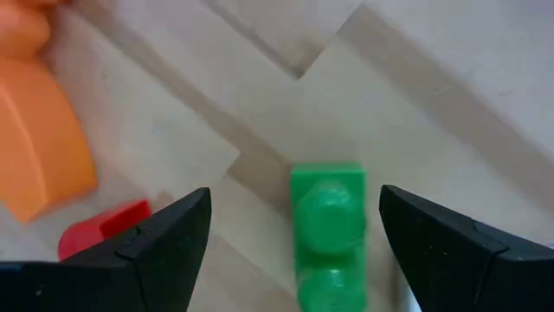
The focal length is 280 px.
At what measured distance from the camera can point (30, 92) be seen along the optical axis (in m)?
0.129

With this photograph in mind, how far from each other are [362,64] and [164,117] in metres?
0.099

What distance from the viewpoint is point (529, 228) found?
0.414ft

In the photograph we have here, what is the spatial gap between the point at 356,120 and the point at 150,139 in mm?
104

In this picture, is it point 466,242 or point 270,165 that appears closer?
point 466,242

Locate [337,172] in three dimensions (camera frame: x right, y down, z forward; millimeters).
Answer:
(25, 7, 114)

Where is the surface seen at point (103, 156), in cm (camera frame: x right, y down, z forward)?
(-9.4, 0.0, 15.1)

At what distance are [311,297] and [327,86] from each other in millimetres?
89

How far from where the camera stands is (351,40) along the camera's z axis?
123 mm

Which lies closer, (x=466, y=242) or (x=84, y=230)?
(x=466, y=242)

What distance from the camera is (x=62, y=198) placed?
13.1 cm

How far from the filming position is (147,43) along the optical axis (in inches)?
5.38

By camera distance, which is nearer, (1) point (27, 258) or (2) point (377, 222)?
(2) point (377, 222)

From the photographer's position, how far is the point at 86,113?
0.148 metres

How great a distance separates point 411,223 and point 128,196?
14.0 cm

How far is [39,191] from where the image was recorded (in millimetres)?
123

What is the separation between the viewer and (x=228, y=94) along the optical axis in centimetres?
13.5

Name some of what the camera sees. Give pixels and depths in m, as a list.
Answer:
- green brick (327,227): 0.102 m
